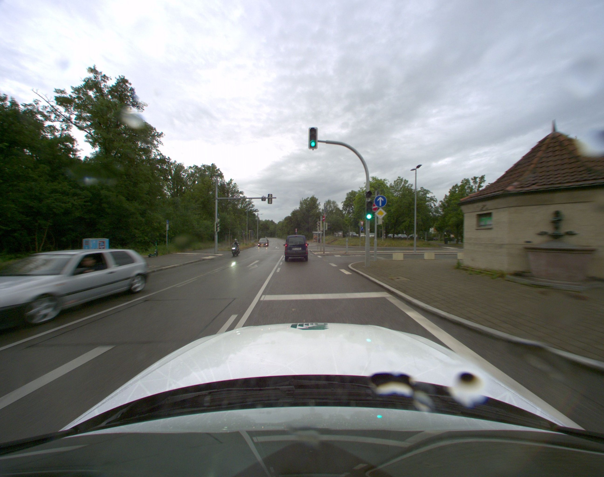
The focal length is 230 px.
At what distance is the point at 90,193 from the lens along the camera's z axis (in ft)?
65.0

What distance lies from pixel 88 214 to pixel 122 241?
11.9ft

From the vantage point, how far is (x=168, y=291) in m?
6.88

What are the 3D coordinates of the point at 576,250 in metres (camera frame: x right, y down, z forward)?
(6.74, 0.34, 5.63)

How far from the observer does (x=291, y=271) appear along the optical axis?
34.8 feet

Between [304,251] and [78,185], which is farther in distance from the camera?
[78,185]

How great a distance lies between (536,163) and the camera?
24.3 ft

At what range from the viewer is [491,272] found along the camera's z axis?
7.42 meters

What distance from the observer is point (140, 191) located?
2367cm

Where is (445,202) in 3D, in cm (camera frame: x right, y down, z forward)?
(2147, -521, 3484)

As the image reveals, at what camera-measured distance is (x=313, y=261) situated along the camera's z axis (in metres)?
15.2

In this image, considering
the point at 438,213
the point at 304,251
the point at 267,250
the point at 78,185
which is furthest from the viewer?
the point at 438,213

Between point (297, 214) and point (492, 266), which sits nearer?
point (492, 266)

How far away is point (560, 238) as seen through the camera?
20.5ft

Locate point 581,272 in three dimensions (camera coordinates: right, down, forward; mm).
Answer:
(7013, 883, 5755)

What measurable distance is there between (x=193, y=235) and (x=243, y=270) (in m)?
27.1

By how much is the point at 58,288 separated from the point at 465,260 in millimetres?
12188

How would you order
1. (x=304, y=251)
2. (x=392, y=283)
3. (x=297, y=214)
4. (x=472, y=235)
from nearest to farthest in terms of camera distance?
(x=392, y=283) < (x=472, y=235) < (x=304, y=251) < (x=297, y=214)

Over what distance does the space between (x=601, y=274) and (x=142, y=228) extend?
29.6 metres

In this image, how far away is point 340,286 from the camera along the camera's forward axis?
7106mm

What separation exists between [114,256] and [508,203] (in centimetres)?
1186

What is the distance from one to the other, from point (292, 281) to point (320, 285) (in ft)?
4.06
